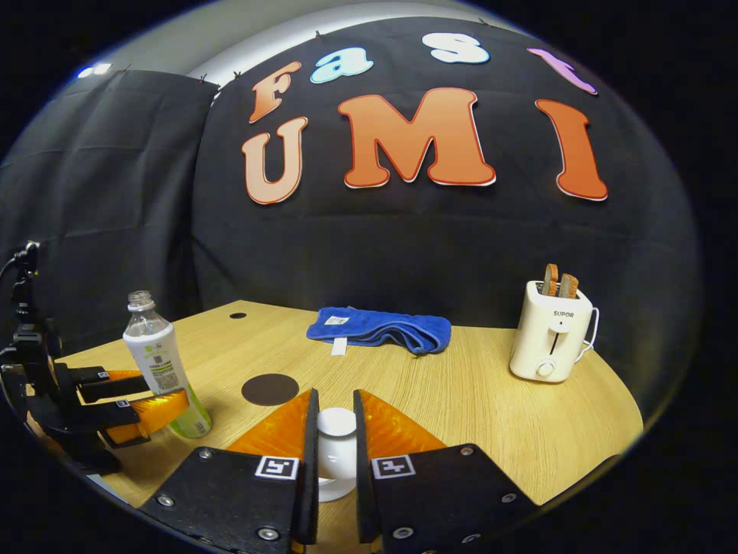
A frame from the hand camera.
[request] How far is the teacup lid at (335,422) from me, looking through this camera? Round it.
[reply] 0.11 meters.
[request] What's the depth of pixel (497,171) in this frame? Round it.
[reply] 0.43 meters.
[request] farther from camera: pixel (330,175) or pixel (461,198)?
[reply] Pixel (330,175).
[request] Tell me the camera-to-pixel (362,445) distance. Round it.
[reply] 0.08 meters.
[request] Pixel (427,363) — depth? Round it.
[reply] 0.43 meters.
